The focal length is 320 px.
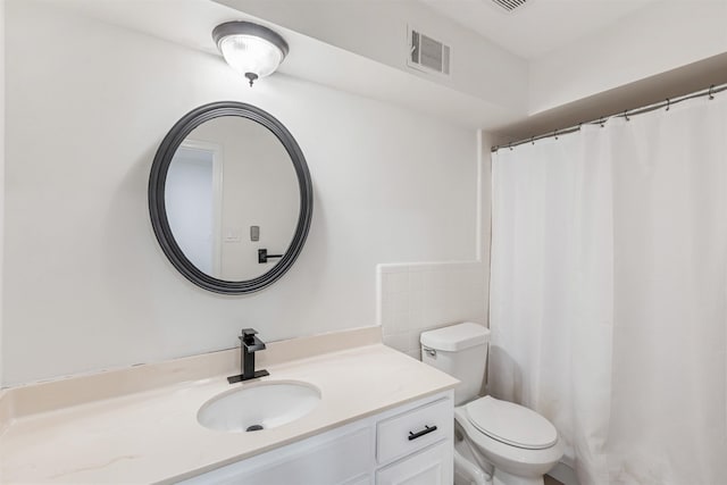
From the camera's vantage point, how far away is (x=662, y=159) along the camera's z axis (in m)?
1.43

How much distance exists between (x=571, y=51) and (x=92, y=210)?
2.26m

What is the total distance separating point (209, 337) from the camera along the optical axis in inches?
49.2

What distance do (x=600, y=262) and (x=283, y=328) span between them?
1.57m

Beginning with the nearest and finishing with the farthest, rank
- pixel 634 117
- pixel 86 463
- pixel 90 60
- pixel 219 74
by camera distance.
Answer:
pixel 86 463, pixel 90 60, pixel 219 74, pixel 634 117

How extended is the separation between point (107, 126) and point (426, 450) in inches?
62.6

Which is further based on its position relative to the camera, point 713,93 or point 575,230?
point 575,230

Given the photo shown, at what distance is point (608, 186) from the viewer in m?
1.57

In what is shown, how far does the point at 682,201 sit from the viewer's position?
1377mm

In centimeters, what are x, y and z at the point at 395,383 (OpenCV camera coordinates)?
(12, 54, 121)

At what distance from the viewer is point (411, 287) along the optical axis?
5.87 ft

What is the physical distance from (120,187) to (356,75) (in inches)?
40.2

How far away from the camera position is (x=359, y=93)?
5.18ft

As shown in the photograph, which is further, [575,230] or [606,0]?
[575,230]

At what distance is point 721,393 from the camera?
1.27 meters

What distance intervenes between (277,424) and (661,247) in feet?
5.92

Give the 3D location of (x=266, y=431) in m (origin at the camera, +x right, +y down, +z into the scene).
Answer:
(-0.28, 0.54, 0.91)

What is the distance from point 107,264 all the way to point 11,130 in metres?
0.47

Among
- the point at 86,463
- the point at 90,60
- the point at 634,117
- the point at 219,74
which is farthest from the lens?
the point at 634,117

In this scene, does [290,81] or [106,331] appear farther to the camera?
[290,81]

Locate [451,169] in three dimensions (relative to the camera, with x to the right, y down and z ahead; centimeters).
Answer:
(55, -45, 198)

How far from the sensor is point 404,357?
1.48 m

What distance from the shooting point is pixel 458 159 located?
201cm
